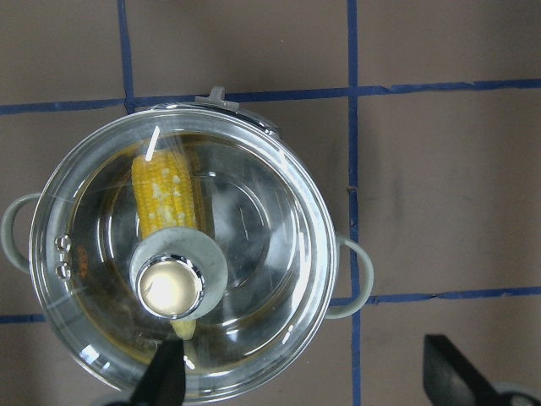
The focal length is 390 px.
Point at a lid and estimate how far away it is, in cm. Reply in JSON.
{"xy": [254, 245], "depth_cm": 40.2}
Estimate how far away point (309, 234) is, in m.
0.32
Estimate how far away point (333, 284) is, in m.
0.32
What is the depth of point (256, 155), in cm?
30.9
